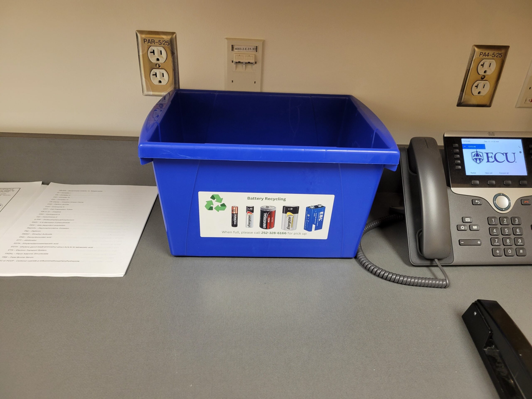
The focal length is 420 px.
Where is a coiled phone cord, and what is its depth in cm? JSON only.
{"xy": [394, 275], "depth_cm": 61.0}
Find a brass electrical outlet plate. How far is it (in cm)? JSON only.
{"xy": [156, 63], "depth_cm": 73.7}
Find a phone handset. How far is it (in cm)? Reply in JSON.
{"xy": [430, 214], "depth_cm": 60.6}
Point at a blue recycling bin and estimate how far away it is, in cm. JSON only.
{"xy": [264, 172], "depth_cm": 55.8}
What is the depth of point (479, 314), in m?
0.524
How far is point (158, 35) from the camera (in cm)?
71.4
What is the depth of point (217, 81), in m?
0.762
